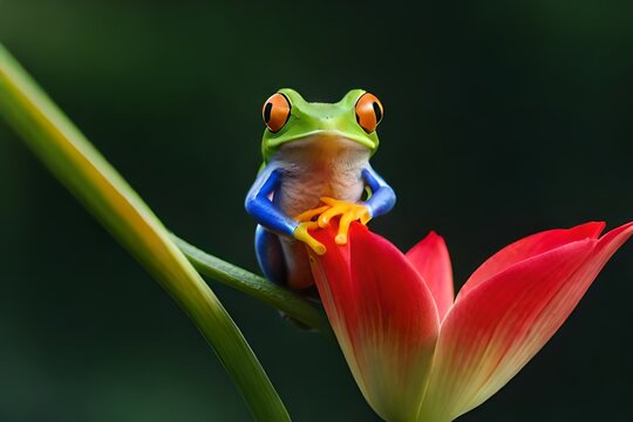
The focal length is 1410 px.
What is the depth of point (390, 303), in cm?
21.3
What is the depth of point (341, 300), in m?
0.22
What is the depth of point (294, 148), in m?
0.24
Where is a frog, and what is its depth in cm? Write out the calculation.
Location: (313, 179)
Edges: (278, 283), (351, 90)
Apparent span = sqrt((351 - 278)^2 + (283 - 90)^2) = 206 px
Actual span: about 3.5 cm
Distance = focal length * actual span / apparent span = 1410 * 3.5 / 206 = 24.0 cm
